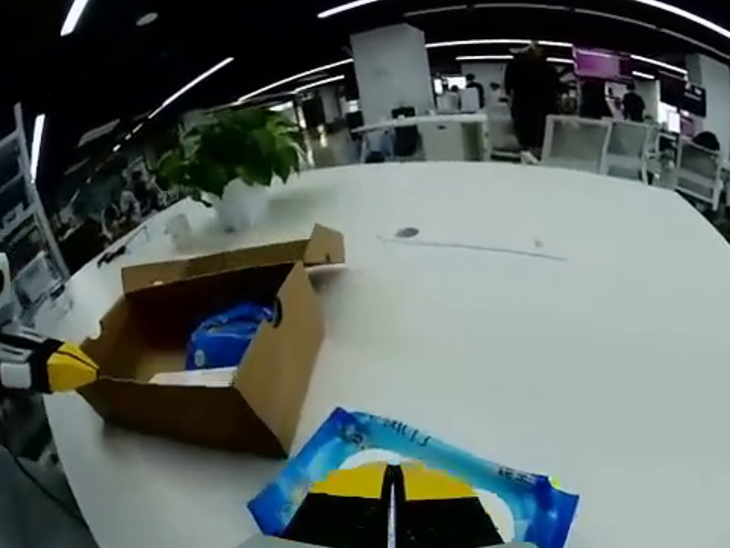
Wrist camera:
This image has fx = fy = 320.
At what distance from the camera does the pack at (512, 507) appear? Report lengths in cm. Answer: 12.4 cm, roughly.
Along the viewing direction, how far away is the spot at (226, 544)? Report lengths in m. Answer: Roughly 0.152 m.
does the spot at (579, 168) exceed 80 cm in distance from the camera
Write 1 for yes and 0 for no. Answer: 1
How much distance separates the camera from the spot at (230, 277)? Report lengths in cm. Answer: It's 32.5 cm away.
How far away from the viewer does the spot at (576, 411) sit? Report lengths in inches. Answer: The depth is 7.6 in.
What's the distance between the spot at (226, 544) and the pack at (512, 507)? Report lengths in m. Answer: About 0.196 m apart.
